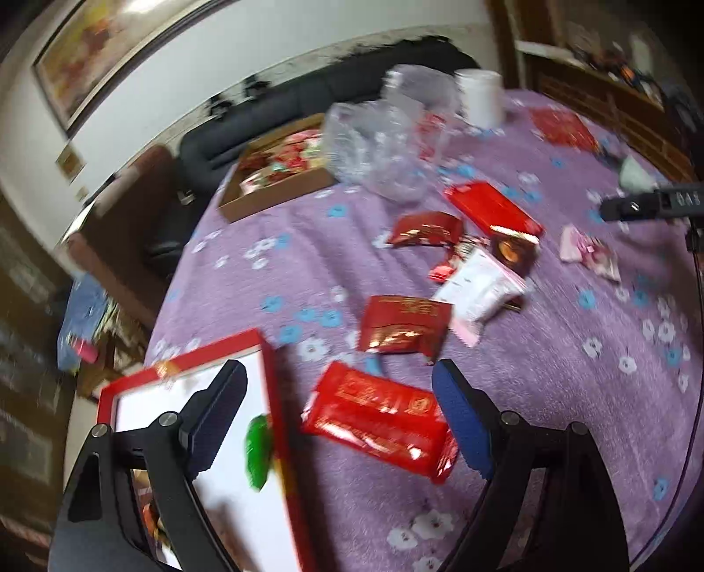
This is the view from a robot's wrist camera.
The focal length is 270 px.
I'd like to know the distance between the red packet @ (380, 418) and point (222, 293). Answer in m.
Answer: 0.244 m.
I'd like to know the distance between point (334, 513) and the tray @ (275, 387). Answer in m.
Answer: 0.108 m.
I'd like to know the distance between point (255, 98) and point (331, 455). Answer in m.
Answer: 1.609 m.
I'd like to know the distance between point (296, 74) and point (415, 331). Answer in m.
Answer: 1.686 m.
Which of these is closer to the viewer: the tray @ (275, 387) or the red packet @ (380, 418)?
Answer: The red packet.
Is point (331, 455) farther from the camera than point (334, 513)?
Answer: Yes.
